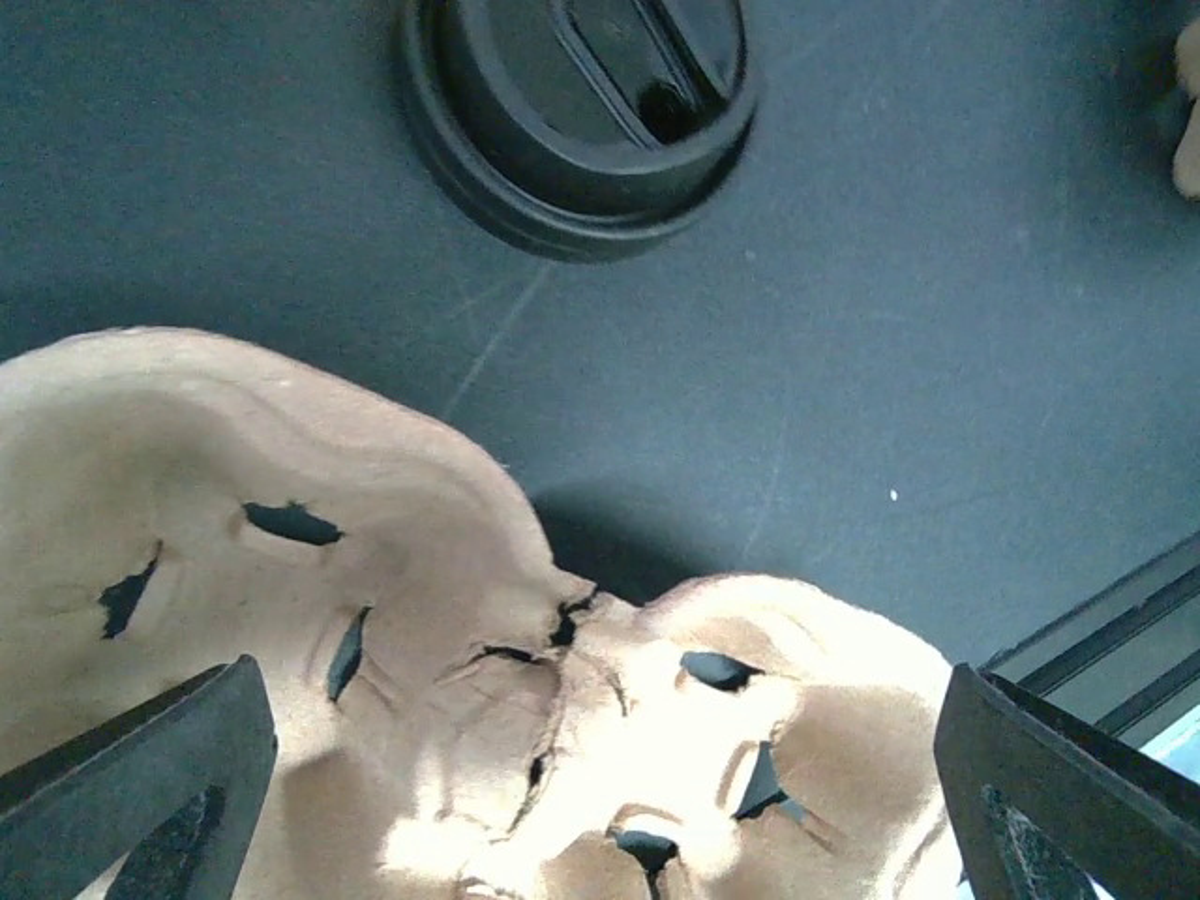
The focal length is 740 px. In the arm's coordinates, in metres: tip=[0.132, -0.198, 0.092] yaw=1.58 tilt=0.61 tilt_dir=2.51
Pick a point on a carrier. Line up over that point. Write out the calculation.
Carrier: pixel (375, 563)
Spot straight below the gripper: (509, 633)
Offset right in the picture ≈ -0.022 m
Offset up in the picture ≈ 0.010 m
Picture right, in the arm's axes = (cos(yaw), sin(yaw)) = (cos(1.58), sin(1.58)) = (-0.009, 1.000)
Picture up, in the arm's axes = (-sin(yaw), cos(yaw)) = (-1.000, -0.009)
Move = offset right * picture right + offset up * picture up = -0.022 * (-0.009, 1.000) + 0.010 * (-1.000, -0.009) = (-0.010, -0.022) m
New position = tip + move = (0.132, -0.198) + (-0.010, -0.022) = (0.122, -0.220) m
Length of the move = sqrt((-0.010)^2 + (-0.022)^2) = 0.024 m
Already lined up (within 0.02 m)? 0.024 >= 0.02, so no
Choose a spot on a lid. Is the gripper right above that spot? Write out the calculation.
Lid: pixel (582, 104)
Spot straight below the gripper: (509, 633)
Offset right in the picture ≈ 0.016 m
Offset up in the picture ≈ 0.109 m
Picture right, in the arm's axes = (cos(yaw), sin(yaw)) = (cos(1.58), sin(1.58)) = (-0.009, 1.000)
Picture up, in the arm's axes = (-sin(yaw), cos(yaw)) = (-1.000, -0.009)
Move = offset right * picture right + offset up * picture up = 0.016 * (-0.009, 1.000) + 0.109 * (-1.000, -0.009) = (-0.109, 0.015) m
New position = tip + move = (0.132, -0.198) + (-0.109, 0.015) = (0.023, -0.183) m
Length of the move = sqrt((-0.109)^2 + 0.015^2) = 0.110 m
Lined up (within 0.02 m)? 0.110 >= 0.02, so no
